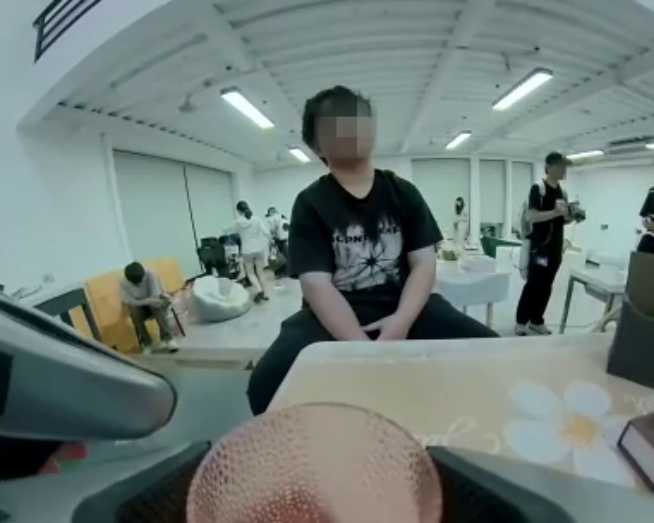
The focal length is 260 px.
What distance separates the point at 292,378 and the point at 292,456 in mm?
235

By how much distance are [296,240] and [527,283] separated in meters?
2.178

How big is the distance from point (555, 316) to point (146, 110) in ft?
16.191

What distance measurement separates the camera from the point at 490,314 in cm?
172.4

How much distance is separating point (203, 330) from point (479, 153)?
5.876 meters

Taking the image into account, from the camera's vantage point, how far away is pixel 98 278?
205.3cm

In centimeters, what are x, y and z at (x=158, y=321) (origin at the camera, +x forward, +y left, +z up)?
(228.4, 170.7, -54.9)

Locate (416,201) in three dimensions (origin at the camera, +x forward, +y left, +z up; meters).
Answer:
(0.810, -0.280, 0.196)

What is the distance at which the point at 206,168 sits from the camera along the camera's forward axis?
4379 mm

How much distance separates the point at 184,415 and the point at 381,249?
1.390 m

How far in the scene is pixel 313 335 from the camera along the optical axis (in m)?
0.646

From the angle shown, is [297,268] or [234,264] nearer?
[297,268]

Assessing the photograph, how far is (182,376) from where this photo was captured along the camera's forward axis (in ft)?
5.279

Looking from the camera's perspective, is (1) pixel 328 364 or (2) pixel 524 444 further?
(1) pixel 328 364

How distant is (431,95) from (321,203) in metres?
3.166

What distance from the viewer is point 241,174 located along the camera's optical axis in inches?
196.35

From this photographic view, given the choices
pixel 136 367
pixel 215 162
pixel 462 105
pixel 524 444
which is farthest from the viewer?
pixel 215 162

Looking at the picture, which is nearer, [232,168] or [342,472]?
[342,472]

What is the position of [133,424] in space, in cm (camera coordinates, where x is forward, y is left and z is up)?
(6.5, 6.9, -5.4)

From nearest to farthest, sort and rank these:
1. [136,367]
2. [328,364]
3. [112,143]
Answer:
[136,367]
[328,364]
[112,143]

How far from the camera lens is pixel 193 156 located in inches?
149.14

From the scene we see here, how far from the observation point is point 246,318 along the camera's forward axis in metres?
3.110

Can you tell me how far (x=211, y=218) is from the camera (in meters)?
4.485
